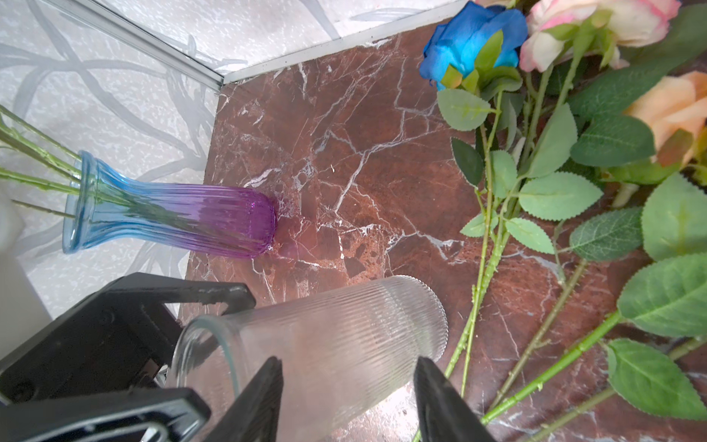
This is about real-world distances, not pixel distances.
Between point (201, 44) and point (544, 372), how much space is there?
698 mm

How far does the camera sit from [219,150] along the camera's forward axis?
1.793ft

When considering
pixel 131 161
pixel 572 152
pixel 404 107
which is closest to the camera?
pixel 572 152

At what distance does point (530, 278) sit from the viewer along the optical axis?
20.7 centimetres

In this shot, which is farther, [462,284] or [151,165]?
[151,165]

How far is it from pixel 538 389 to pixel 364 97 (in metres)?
0.325

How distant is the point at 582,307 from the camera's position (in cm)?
18.8

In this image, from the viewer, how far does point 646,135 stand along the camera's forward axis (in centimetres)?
14.1

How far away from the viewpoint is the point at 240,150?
1.624 ft

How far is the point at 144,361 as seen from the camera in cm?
14.8

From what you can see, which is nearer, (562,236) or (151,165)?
(562,236)

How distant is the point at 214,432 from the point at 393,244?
23.3 centimetres

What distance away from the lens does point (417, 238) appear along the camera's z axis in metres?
0.264

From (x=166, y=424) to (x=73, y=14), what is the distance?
2.225 ft

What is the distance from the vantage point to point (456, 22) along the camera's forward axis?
20.4 centimetres

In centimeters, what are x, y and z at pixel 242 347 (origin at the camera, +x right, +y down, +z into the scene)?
(-4.9, 5.1, 10.8)

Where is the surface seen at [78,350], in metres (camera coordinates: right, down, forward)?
(-0.134, 0.059, 0.117)

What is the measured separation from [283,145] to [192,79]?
1.216ft

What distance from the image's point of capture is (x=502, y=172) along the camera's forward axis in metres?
0.197

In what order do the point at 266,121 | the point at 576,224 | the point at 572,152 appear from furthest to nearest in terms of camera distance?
the point at 266,121 > the point at 576,224 > the point at 572,152

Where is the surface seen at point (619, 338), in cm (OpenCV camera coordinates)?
(17.9, 7.4, 17.6)

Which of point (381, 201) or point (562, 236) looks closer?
point (562, 236)

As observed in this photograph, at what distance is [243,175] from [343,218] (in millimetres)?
262
